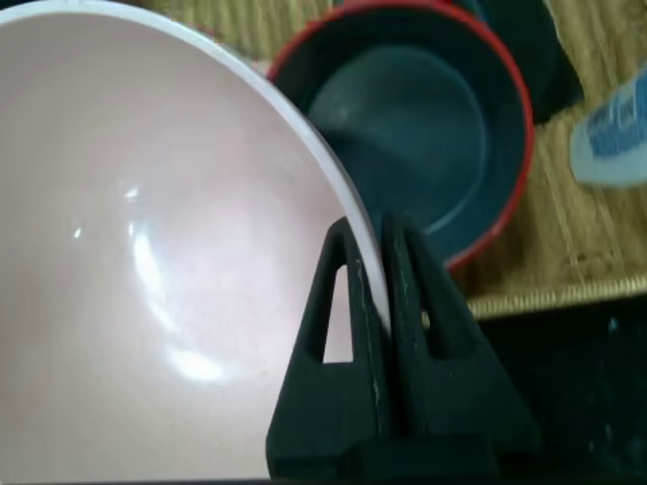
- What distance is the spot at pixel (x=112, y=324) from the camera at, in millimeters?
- 167 millimeters.
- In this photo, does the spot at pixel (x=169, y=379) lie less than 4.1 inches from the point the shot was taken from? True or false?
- False.
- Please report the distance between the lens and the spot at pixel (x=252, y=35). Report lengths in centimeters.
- 35.0 centimeters.
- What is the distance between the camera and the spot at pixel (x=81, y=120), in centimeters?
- 14.4 centimeters.
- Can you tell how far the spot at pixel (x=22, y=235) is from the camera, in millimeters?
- 157 millimeters.
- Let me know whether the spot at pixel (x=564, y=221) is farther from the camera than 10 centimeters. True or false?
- True.
